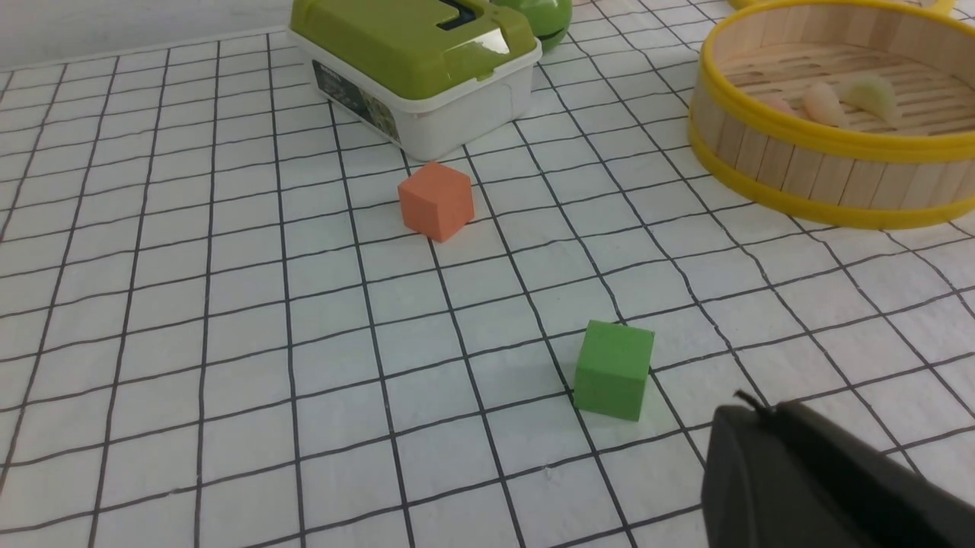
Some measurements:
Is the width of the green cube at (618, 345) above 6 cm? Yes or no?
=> No
